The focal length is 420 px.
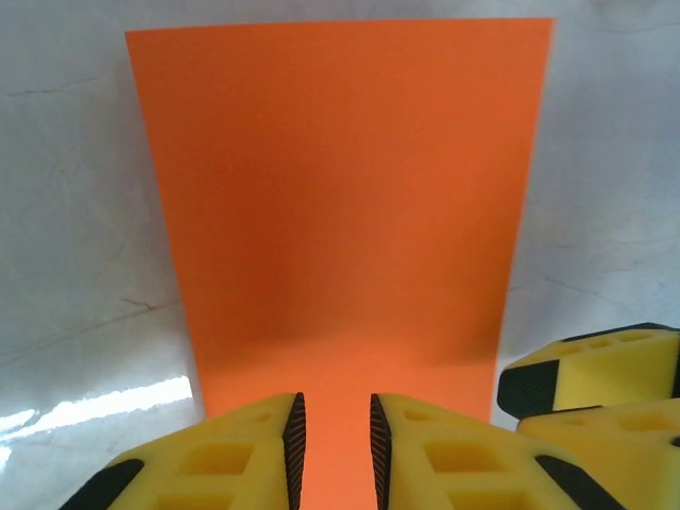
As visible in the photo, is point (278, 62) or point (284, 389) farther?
point (284, 389)

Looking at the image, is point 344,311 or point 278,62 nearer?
point 278,62

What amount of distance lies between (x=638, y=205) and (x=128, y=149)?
0.837 feet

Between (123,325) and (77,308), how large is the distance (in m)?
0.011

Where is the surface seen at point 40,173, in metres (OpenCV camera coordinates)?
(-0.062, -0.018, 0.088)

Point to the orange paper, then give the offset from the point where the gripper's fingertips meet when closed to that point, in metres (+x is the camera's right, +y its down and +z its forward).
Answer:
(340,213), offset (0.001, -0.047, 0.025)

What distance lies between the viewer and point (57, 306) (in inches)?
3.73

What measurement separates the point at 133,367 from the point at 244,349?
1.14 inches

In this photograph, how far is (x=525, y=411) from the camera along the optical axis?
6.07 inches

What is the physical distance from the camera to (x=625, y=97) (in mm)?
199

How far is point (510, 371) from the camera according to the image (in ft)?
0.509

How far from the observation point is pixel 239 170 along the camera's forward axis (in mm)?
103

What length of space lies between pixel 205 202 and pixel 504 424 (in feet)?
0.597

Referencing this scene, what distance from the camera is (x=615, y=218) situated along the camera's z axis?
8.67 inches

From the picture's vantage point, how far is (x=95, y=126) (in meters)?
0.091

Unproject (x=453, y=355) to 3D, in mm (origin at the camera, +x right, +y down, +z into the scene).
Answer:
(43, 36, 151)

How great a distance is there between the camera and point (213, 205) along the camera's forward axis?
104mm

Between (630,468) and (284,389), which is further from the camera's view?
(284,389)
